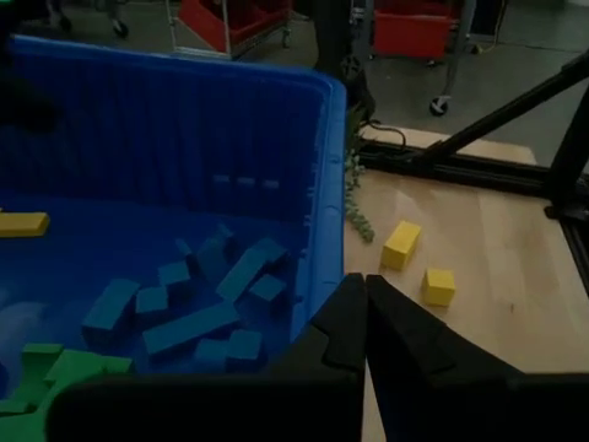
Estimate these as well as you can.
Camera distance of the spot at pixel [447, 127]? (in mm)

About 2468 millimeters.

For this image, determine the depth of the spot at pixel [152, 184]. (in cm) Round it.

About 50 centimeters.

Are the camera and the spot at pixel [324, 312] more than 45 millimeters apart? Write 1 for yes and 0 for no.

1

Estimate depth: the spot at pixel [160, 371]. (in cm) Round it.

About 37 centimeters.

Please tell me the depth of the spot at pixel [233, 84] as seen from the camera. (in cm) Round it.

About 41 centimeters.

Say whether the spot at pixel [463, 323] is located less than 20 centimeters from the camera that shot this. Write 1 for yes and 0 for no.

0

